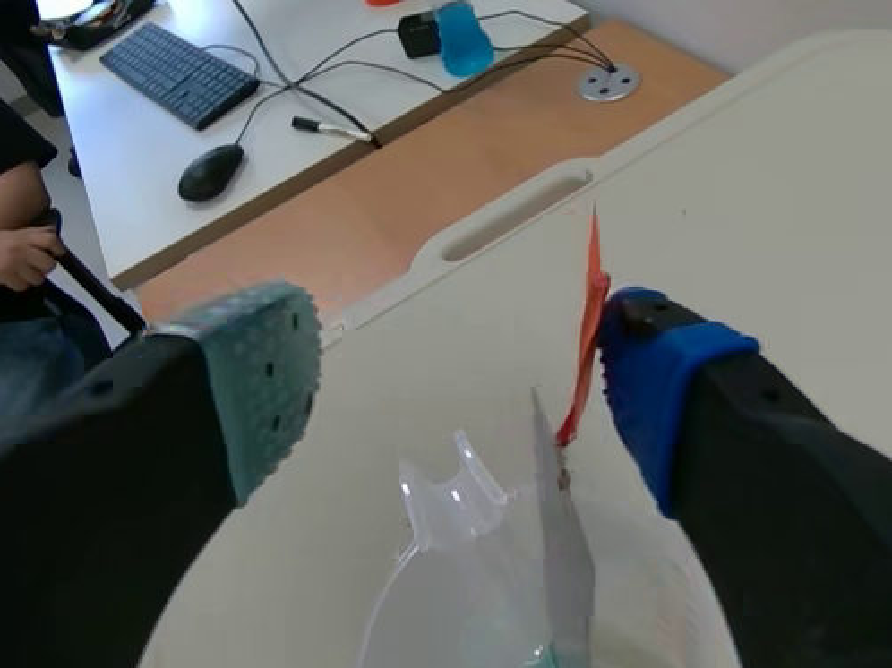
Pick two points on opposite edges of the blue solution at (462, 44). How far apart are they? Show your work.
True span ≈ 9.5 cm
Endpoints: (443, 6), (477, 73)
Span in the image = √((477 − 443)² + (73 − 6)²) = 75 px
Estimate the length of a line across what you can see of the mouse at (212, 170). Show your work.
True span ≈ 10.0 cm
Endpoints: (185, 198), (238, 145)
Span in the image = √((238 − 185)² + (198 − 145)²) = 75 px
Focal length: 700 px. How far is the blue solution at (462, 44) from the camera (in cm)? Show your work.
Depth = focal length × true span / span in the image = 700 × 9.5 / 75 = 88.7 cm
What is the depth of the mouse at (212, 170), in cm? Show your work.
Depth = focal length × true span / span in the image = 700 × 10.0 / 75 = 93.3 cm
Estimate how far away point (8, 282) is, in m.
0.977
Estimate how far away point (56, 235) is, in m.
1.050
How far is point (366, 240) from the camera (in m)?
0.784
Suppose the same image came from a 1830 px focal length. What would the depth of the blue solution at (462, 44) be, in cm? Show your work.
Depth = focal length × true span / span in the image = 1830 × 9.5 / 75 = 231.8 cm
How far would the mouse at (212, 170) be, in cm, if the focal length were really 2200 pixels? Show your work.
Depth = focal length × true span / span in the image = 2200 × 10.0 / 75 = 293.3 cm
